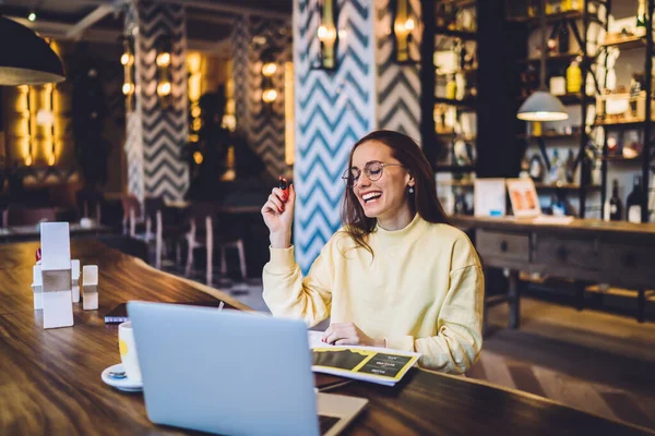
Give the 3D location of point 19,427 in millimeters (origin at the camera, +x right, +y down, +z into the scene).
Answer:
(-544, 371, 1028)

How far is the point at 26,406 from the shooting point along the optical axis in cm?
113

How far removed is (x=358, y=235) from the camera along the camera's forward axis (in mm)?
1864

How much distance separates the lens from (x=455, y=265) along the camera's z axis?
166 centimetres

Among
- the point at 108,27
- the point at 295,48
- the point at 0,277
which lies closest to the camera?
the point at 0,277

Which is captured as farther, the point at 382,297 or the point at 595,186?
the point at 595,186

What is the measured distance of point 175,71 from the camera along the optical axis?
9438 millimetres

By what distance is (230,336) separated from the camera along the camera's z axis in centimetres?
88

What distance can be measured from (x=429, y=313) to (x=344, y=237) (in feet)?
1.24

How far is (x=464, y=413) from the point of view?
41.6 inches

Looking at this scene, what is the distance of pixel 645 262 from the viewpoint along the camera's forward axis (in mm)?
3404

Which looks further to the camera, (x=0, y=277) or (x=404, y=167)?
(x=0, y=277)

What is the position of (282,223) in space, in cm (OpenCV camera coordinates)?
(-13, 2, 169)

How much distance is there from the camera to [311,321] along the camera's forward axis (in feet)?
6.17

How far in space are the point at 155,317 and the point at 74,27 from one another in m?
12.4

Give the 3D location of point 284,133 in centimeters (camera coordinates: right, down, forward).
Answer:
(-84, -164, 1132)

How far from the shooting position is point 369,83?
16.1 ft

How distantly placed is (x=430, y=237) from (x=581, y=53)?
449 cm

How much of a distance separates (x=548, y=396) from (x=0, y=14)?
3.30 meters

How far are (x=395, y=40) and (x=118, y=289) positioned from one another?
349 cm

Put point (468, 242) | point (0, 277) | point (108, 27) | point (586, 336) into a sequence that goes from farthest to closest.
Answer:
1. point (108, 27)
2. point (586, 336)
3. point (0, 277)
4. point (468, 242)

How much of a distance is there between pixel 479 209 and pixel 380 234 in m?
3.05

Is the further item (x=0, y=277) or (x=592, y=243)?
(x=592, y=243)
